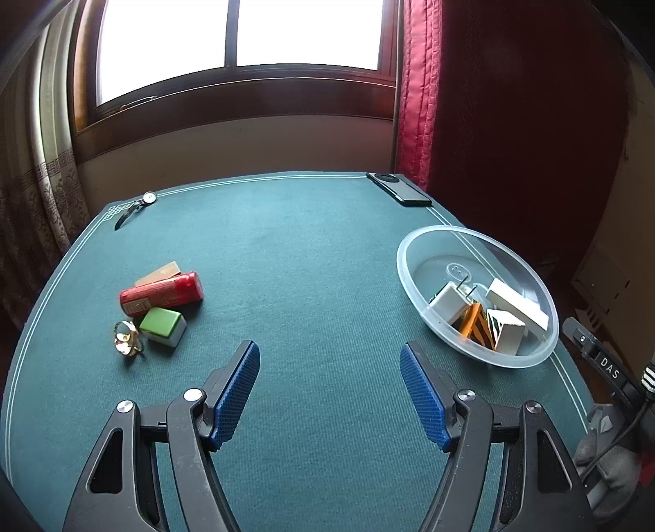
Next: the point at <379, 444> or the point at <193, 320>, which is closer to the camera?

the point at <379, 444>

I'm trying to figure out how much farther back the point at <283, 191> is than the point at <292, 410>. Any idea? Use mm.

276 mm

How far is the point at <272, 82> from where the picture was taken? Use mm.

506 mm

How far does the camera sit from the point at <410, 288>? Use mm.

227 mm

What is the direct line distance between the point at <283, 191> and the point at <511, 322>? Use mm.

415 mm

